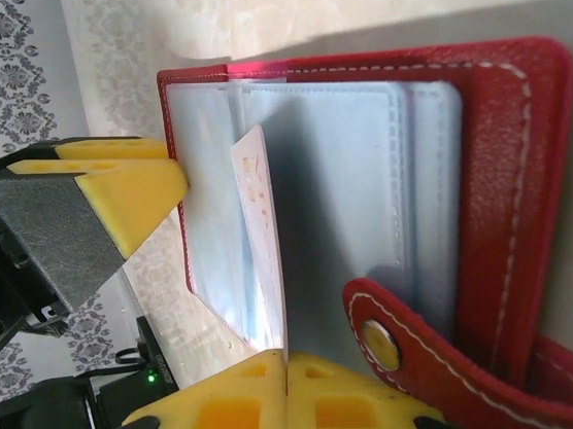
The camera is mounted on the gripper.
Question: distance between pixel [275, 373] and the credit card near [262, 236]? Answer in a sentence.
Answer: It comes to 3.8 centimetres.

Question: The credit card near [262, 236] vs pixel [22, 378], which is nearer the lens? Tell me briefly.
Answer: Should be the credit card near [262, 236].

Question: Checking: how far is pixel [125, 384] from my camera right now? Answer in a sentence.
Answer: That's 40.6 centimetres.

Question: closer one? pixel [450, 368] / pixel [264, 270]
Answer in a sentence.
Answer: I'd say pixel [450, 368].

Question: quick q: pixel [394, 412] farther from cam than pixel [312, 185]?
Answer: No

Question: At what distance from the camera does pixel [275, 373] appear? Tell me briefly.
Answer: Around 7.8 centimetres.

